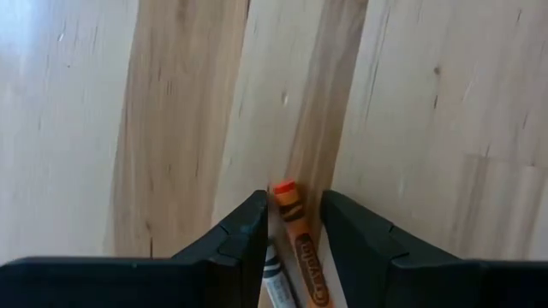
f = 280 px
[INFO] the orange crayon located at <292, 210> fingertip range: 0.9 cm
